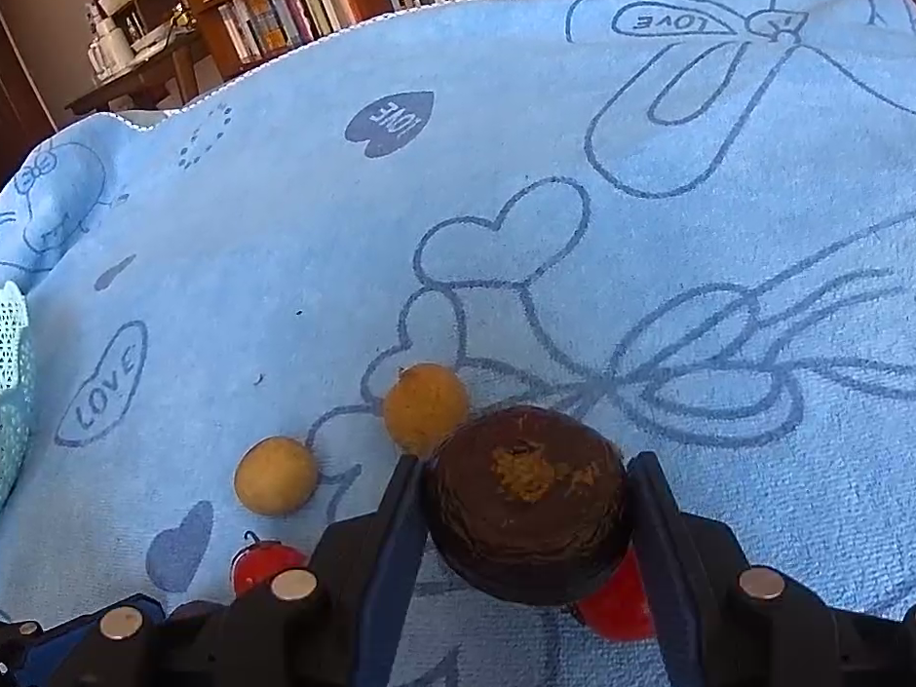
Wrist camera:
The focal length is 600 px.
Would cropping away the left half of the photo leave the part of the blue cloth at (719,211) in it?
yes
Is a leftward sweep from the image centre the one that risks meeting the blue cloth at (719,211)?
no
